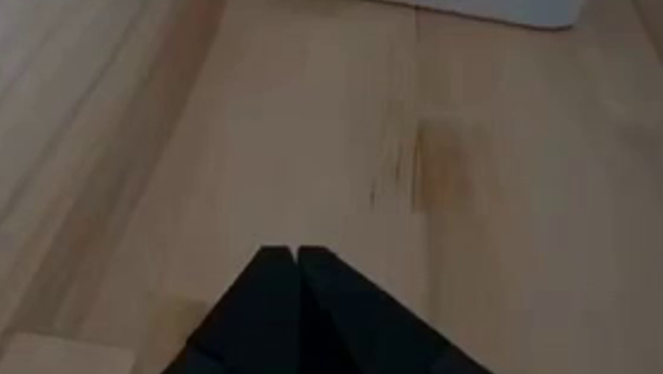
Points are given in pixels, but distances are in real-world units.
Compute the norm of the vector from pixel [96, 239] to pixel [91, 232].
5 millimeters
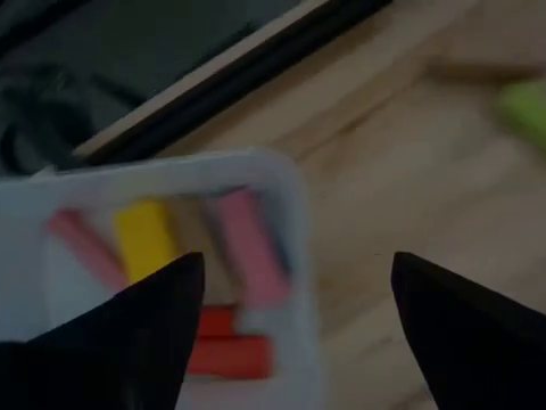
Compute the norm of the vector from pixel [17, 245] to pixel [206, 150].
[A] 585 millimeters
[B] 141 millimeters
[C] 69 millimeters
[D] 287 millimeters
B
